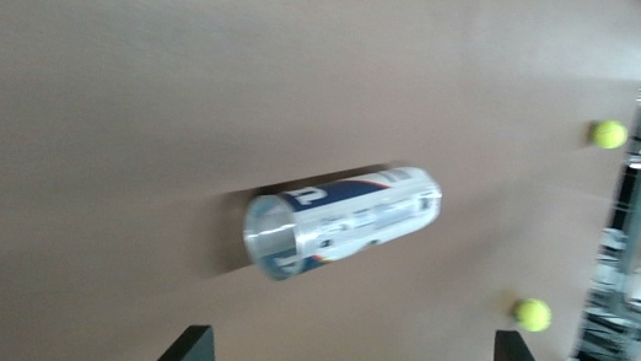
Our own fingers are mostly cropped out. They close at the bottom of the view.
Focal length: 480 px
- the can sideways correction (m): left 0.056
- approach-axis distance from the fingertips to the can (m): 0.231
